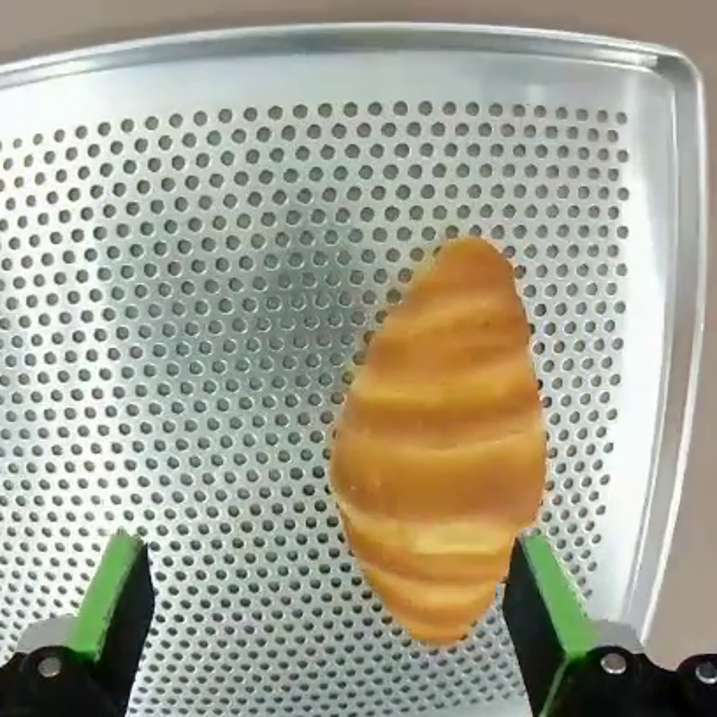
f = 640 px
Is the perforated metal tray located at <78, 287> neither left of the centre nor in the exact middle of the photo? no
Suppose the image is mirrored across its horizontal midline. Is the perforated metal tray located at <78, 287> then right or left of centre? left
